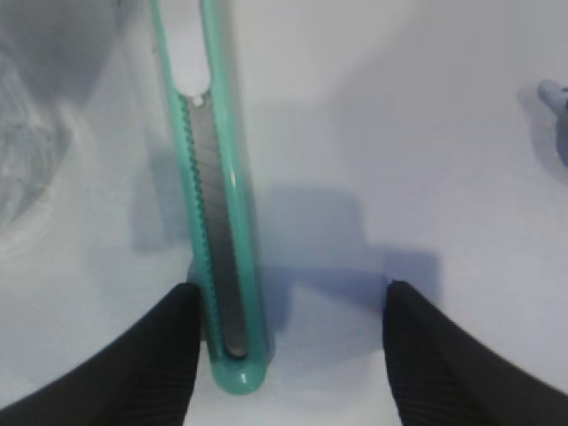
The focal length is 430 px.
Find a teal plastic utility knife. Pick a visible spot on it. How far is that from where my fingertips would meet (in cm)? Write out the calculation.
Where the fingertips would meet: at (293, 314), depth ≈ 12.0 cm
Teal plastic utility knife: at (188, 24), depth ≈ 10.7 cm
Ahead = object depth − fingertip depth = 10.7 − 12.0 = -1.3 cm
Right of the fingertips ≈ -2.6 cm
Down from the fingertips ≈ -7.4 cm
Straight-line distance = √(ahead² + right² + down²) = √((-1.3)² + (-2.6)² + (-7.4)²) = 8.0 cm
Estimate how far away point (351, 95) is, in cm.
11.5
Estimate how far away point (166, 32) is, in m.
0.107
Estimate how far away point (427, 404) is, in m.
0.089
